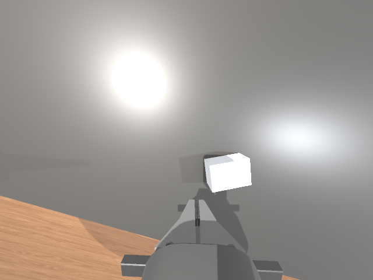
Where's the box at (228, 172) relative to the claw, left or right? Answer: right
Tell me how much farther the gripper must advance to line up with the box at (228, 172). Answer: 8.1 centimeters
